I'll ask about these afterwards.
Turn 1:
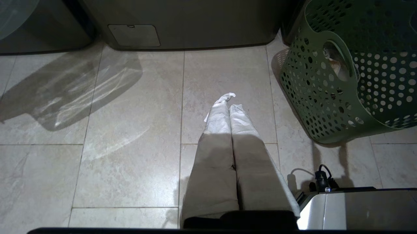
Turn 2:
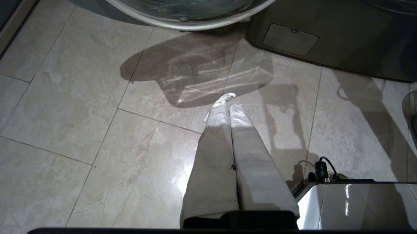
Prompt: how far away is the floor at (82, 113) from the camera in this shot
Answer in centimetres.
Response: 72.5 centimeters

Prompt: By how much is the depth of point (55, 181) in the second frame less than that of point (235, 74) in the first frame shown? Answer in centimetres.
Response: 16.0 centimeters

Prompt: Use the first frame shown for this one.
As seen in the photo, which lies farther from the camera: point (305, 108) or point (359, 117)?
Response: Point (305, 108)

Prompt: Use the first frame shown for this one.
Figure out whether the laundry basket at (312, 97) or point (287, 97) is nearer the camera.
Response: The laundry basket at (312, 97)

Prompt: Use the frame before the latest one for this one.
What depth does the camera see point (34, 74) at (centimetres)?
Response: 81.2 centimeters

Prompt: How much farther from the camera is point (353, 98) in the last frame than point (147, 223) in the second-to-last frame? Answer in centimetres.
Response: 12.5 centimeters

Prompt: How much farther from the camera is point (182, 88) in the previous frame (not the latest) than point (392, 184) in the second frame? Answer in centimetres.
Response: 35.3 centimeters

